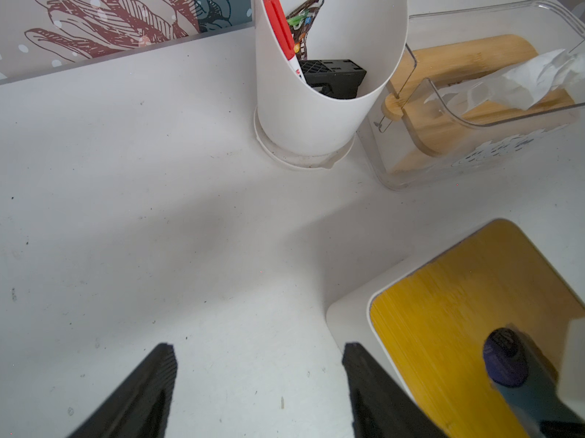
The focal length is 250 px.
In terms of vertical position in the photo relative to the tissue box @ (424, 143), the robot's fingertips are further down.
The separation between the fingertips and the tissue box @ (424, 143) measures 9 in.
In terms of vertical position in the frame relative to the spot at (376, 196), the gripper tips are further down.
